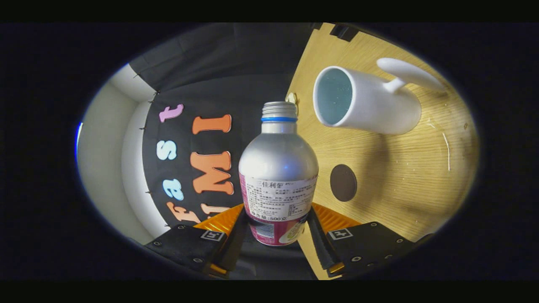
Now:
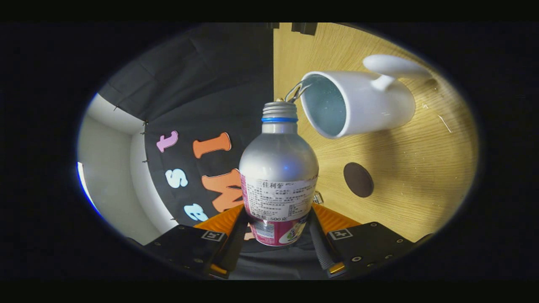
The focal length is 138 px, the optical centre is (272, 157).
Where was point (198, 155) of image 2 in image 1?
[195, 132]
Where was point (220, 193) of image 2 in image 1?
[203, 173]
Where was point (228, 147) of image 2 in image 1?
[227, 129]
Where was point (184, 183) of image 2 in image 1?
[172, 156]
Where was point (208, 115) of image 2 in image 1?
[218, 94]
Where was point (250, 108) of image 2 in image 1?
[261, 97]
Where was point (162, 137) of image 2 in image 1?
[167, 108]
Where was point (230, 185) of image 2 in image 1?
[217, 166]
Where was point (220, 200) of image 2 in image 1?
[202, 181]
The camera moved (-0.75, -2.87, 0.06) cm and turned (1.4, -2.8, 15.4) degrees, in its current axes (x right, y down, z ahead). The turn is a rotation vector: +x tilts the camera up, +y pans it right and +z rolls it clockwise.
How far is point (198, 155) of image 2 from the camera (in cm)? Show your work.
Match in image 1: (195, 132)
Lens distortion: too large to triangulate
Estimated depth ~ 93.3 cm
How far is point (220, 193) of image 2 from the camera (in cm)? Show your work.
Match in image 1: (203, 173)
Lens distortion: too large to triangulate
Estimated depth ~ 95.0 cm
